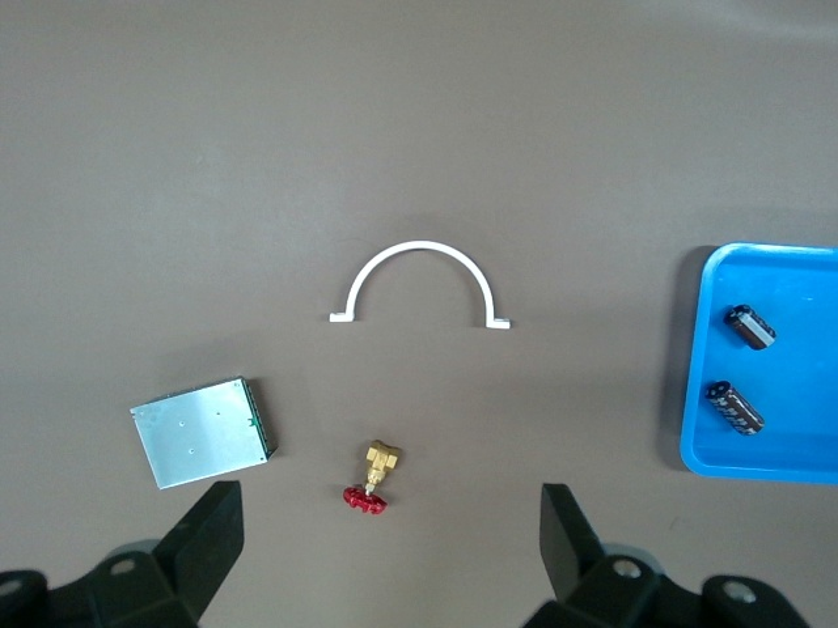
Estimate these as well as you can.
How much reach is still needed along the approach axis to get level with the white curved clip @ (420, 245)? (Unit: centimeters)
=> 39.7
